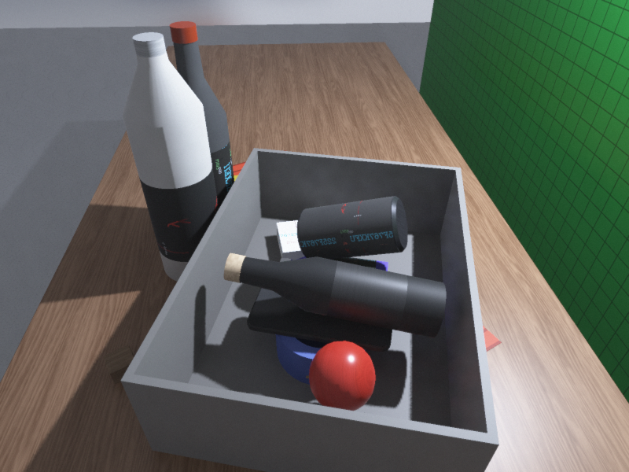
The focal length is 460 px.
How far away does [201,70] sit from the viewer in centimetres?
56.7

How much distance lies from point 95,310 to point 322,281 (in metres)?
0.32

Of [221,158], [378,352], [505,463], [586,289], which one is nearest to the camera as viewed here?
[505,463]

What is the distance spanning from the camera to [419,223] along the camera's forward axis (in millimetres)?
704

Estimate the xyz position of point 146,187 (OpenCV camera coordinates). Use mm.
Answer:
(-199, -57, 542)

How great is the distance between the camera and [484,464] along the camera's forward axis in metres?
0.36

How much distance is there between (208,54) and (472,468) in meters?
1.31

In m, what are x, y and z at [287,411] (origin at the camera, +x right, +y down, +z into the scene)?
(-0.021, 0.138, 0.360)

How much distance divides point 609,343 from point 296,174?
563mm

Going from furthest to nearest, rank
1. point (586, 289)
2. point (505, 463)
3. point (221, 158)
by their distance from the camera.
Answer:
point (586, 289) > point (221, 158) > point (505, 463)

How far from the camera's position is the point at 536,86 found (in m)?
0.89

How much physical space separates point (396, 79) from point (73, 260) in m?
0.92

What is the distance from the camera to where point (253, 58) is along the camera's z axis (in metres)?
1.34

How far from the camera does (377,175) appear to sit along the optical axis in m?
0.66

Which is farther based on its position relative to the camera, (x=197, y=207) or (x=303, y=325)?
(x=197, y=207)

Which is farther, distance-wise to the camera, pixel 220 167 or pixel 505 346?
pixel 220 167

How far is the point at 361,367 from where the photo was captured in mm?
422

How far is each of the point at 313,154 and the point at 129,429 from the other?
419mm

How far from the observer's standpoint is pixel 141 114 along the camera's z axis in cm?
48.1

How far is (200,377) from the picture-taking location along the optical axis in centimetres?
51.2

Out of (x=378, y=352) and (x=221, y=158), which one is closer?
(x=378, y=352)

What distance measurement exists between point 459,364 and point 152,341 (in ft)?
0.99

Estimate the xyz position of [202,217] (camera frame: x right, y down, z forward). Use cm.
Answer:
(-14.1, -2.3, 57.4)
